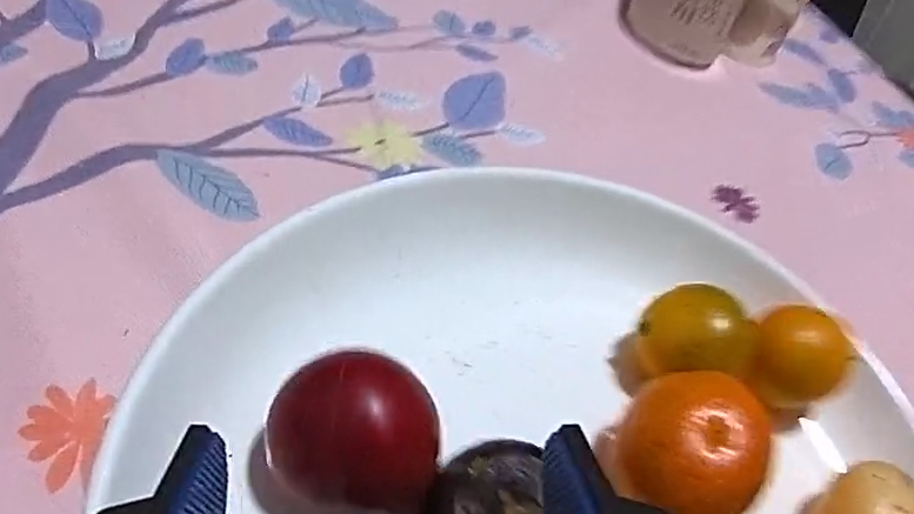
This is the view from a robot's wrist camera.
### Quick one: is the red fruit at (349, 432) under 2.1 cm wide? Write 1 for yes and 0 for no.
0

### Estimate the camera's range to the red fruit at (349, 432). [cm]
15.2 cm.

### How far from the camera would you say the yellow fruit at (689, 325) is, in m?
0.202 m.

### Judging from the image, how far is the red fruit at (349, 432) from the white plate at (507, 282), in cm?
9.8 cm.

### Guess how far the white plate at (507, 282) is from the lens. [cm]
23.3 cm.

